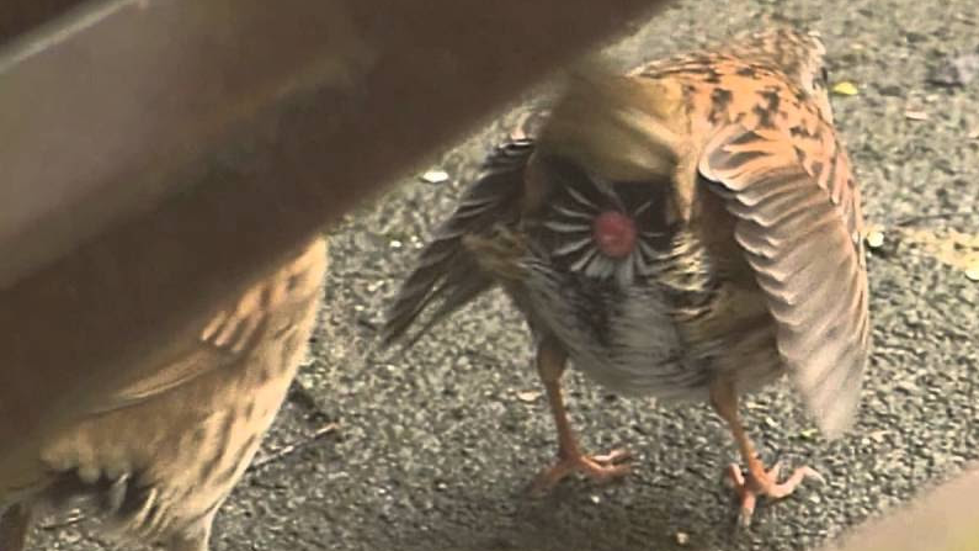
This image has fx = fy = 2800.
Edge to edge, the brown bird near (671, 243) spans 3.6 inches.
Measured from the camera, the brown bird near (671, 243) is 20.9 inches away.
